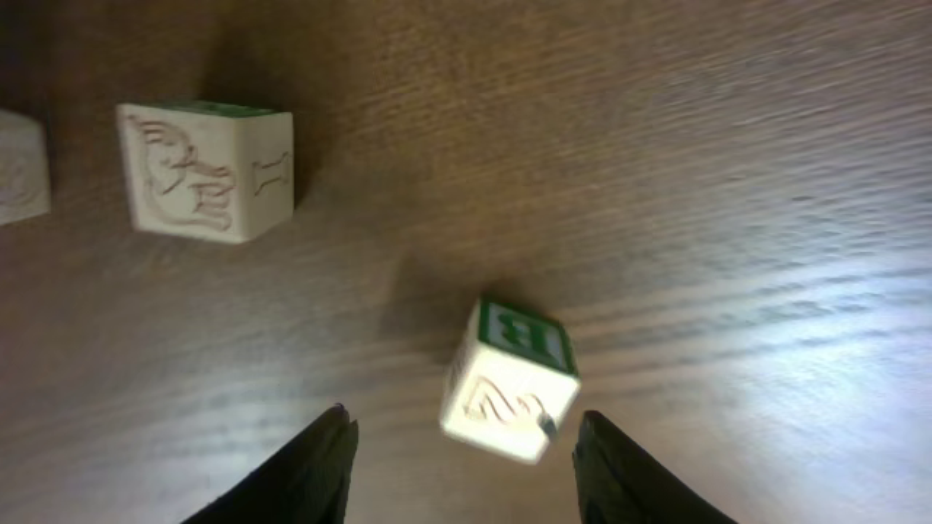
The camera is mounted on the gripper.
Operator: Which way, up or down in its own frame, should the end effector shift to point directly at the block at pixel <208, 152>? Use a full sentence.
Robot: For pointing at the block at pixel <208, 152>, the required vertical shift in the gripper frame is up.
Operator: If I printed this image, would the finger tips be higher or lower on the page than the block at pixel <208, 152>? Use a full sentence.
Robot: In the image, the finger tips appear lower than the block at pixel <208, 152>.
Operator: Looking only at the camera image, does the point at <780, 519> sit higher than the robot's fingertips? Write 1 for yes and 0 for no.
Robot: 0.
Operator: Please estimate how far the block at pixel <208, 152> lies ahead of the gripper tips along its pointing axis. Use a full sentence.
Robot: Along the gripper's pointing direction, the block at pixel <208, 152> lies ahead of the fingertips by 3.8cm.
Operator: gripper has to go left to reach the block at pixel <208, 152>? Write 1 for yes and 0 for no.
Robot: 1
